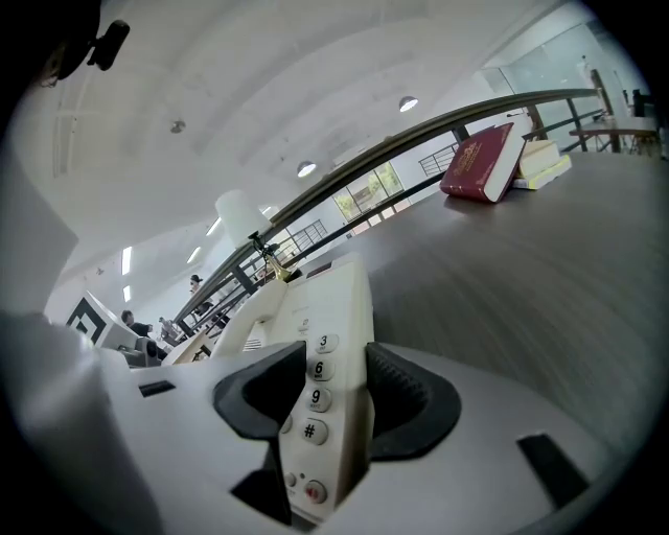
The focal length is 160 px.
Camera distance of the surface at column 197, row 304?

115 centimeters

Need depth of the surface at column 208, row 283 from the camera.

99 centimeters

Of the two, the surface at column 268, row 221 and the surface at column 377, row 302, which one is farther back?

The surface at column 268, row 221

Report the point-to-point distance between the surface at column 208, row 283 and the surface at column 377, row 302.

129 centimeters

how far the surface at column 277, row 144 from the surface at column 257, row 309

496 centimeters

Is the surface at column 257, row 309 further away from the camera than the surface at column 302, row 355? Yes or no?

Yes

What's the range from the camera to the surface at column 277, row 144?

347 centimeters

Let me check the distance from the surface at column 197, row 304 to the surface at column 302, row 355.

168 centimeters

